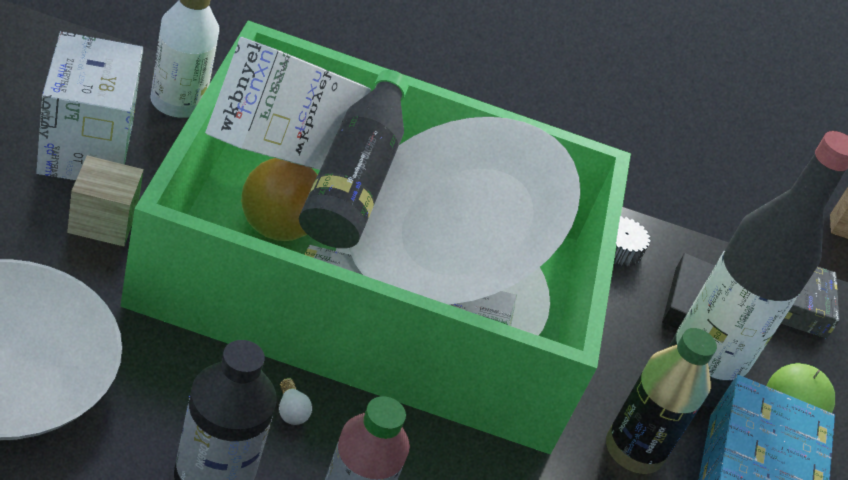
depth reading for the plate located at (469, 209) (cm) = 118.4
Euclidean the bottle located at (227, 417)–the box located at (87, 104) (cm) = 37.4
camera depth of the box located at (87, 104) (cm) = 118.2
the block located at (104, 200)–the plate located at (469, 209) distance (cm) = 32.6
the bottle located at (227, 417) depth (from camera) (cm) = 95.6
